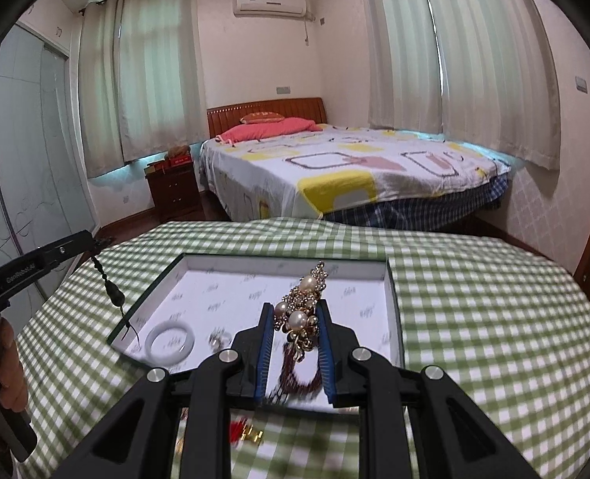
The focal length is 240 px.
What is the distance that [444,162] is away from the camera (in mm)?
874

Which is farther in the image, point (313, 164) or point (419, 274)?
point (313, 164)

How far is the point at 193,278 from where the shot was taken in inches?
14.30

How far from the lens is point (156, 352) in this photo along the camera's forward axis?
23.2 cm

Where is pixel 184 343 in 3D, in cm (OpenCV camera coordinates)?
(-12.9, 12.1, 24.1)

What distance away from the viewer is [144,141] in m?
1.82

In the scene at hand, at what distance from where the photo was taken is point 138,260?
0.44 m

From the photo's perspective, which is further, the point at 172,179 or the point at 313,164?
the point at 172,179

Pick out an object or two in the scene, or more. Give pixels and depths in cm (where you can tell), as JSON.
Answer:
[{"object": "white bangle", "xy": [169, 339]}, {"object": "green-rimmed jewelry box", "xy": [390, 296], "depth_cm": 26.3}, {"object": "dark red bead bracelet", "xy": [296, 374]}, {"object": "ring", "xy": [218, 339]}, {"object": "black cord pendant", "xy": [114, 292]}]

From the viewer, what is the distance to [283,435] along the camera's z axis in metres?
0.15

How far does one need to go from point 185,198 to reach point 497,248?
86.68 inches

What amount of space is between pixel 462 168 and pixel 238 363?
1169mm

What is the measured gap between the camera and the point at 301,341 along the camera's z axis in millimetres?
109

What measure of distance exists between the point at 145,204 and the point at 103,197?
0.51 m

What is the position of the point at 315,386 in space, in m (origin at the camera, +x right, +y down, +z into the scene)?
(0.019, 0.132, 0.187)

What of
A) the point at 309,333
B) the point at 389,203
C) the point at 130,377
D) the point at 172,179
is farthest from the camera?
the point at 172,179

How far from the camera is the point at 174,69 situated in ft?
5.47

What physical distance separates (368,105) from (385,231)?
2.01m
